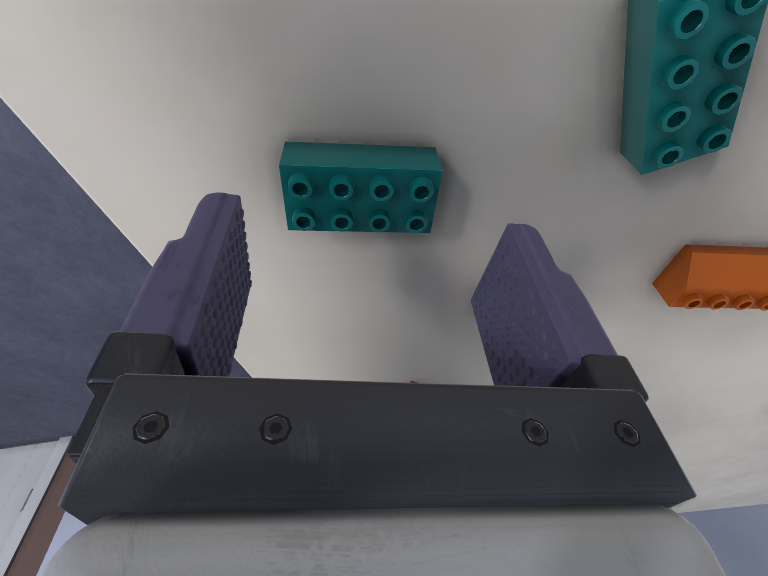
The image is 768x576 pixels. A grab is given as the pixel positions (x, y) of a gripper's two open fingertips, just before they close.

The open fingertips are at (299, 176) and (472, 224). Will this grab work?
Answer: No

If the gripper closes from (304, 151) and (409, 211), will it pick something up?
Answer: No

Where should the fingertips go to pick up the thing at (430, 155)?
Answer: [[264, 134], [443, 219]]

